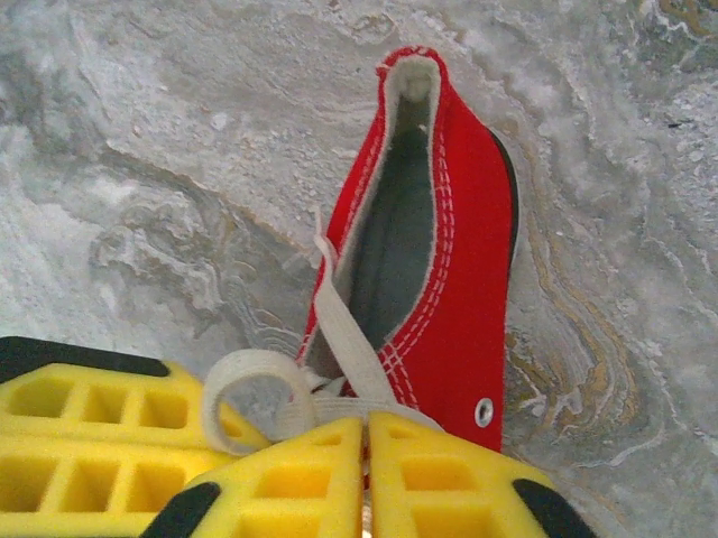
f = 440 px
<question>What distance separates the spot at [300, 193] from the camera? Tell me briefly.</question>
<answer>Its depth is about 8.2 in.</answer>
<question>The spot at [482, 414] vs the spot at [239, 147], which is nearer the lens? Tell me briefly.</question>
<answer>The spot at [482, 414] is nearer the lens.</answer>
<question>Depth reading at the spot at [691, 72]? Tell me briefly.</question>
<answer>Approximately 6.2 in.</answer>
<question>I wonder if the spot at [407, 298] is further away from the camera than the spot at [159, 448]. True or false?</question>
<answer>true</answer>
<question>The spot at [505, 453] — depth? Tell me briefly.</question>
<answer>The depth is 6.1 in.</answer>
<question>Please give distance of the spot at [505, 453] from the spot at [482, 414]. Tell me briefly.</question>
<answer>Roughly 1.7 in in a straight line.</answer>
